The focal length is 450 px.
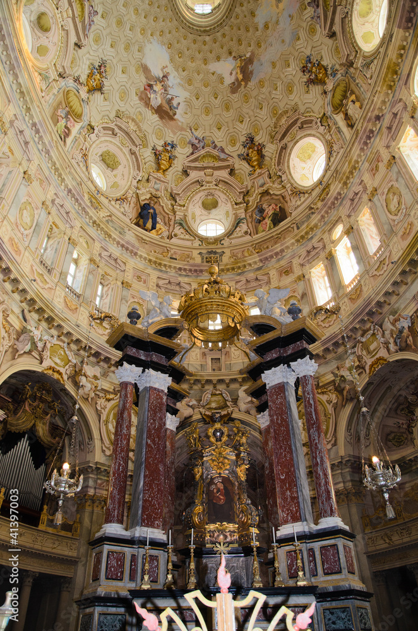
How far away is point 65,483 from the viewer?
8305 mm

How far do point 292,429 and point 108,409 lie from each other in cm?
816

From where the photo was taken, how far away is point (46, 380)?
1435 cm

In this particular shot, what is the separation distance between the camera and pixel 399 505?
13711mm

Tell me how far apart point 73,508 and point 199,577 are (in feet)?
17.0

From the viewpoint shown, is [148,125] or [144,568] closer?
[144,568]

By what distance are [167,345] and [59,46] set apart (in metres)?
13.8

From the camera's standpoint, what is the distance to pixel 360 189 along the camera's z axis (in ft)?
53.9

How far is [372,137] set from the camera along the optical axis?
15930mm

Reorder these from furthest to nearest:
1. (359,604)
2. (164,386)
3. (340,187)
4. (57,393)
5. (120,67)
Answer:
(120,67), (340,187), (57,393), (164,386), (359,604)

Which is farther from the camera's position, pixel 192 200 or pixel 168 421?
pixel 192 200

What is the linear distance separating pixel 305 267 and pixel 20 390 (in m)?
12.1

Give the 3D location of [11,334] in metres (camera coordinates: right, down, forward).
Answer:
(-5.55, 0.52, 12.68)

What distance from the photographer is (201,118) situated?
24.5 m

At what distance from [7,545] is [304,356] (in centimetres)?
937

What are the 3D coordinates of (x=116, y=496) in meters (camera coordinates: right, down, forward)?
(-1.83, 3.59, 8.91)

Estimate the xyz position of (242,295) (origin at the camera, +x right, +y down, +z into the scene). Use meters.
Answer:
(0.91, -0.55, 12.44)

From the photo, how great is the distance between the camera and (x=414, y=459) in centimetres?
1384

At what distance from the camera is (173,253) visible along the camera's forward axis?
74.2ft

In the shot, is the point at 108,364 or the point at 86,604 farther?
the point at 108,364

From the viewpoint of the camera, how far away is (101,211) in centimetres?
1970

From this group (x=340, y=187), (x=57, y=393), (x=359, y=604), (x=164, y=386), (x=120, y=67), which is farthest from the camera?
(x=120, y=67)

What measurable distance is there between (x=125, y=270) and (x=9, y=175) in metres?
7.03
